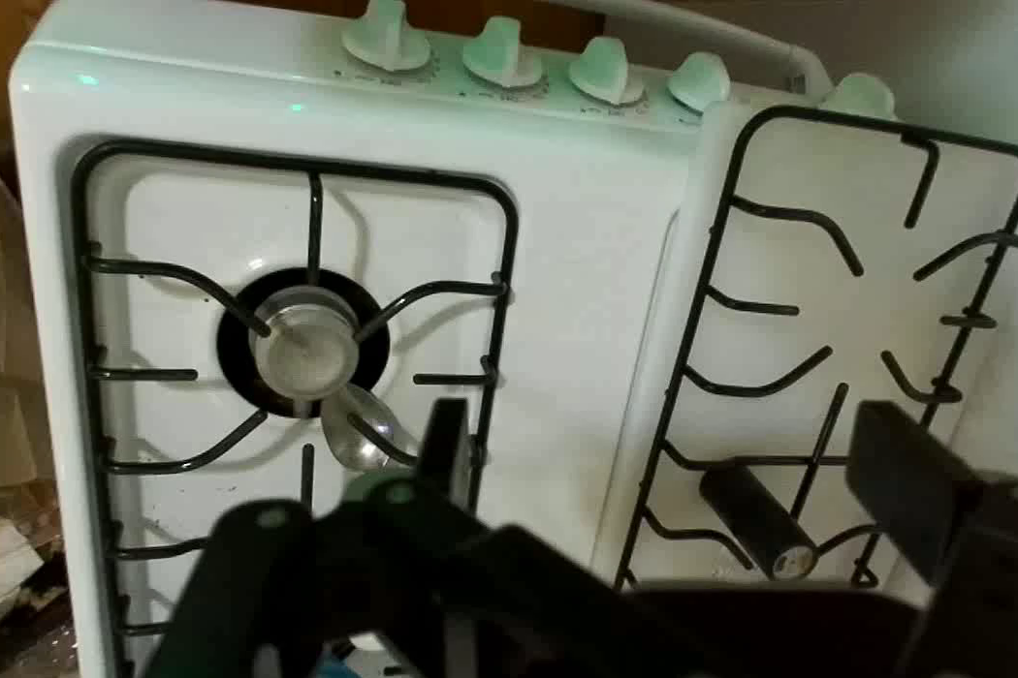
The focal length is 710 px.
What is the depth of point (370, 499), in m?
0.11
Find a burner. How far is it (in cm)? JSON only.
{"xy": [287, 279], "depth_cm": 41.3}
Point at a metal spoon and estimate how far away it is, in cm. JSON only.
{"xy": [360, 453], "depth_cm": 44.6}
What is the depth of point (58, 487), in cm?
41.0
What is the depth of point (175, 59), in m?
0.35
